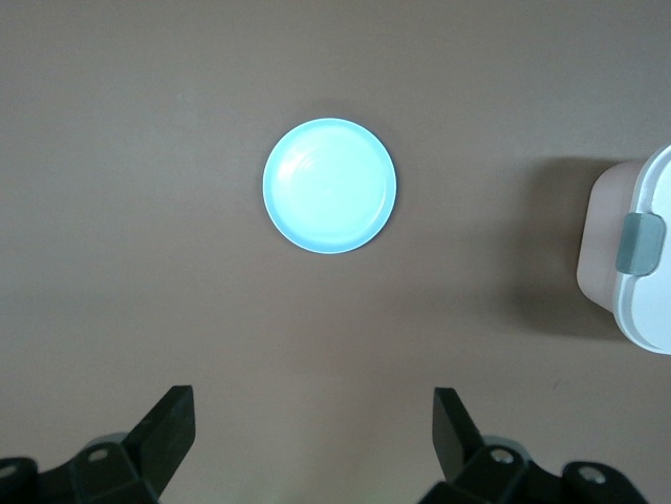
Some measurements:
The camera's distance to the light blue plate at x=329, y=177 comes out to 573 mm.
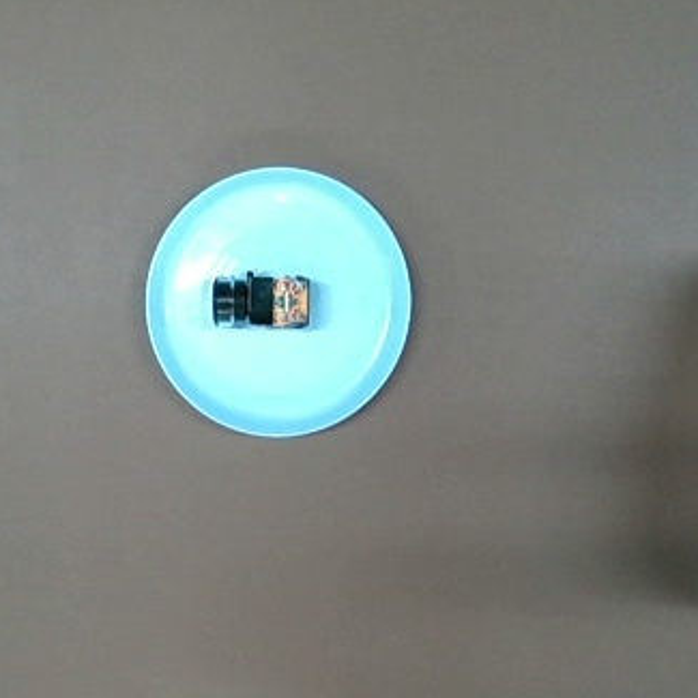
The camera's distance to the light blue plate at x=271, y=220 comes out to 584 mm.
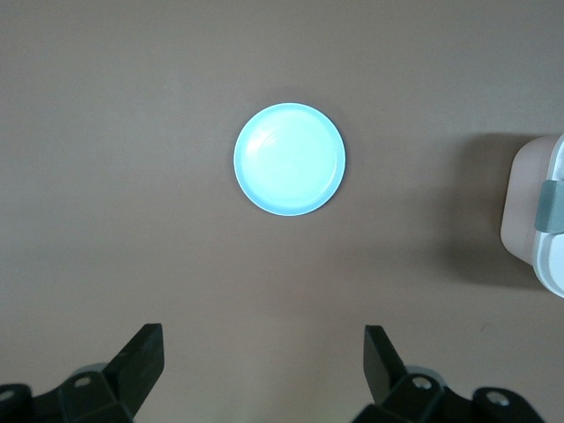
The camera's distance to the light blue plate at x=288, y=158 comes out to 579 mm.
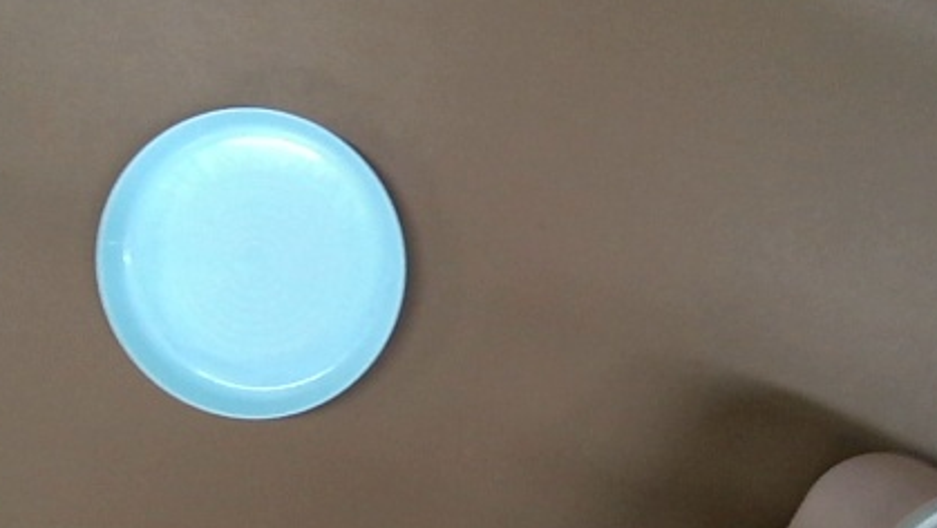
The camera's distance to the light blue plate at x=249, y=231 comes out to 524 mm.
